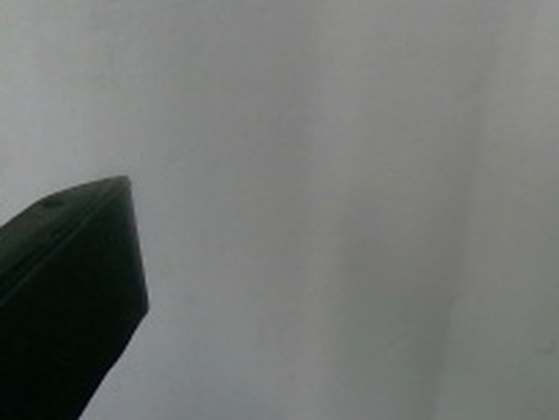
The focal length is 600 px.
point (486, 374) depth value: 8.6 inches
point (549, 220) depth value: 7.6 inches
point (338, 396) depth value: 9.2 inches
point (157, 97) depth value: 7.9 inches
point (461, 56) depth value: 7.0 inches
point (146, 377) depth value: 9.7 inches
